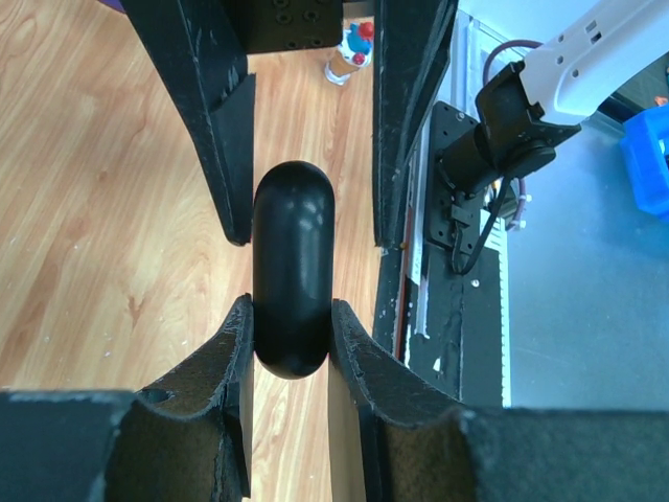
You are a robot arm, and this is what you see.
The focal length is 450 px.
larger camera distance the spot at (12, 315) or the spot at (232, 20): spot at (12, 315)
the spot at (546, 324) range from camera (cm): 53.4
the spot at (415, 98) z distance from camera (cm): 12.6
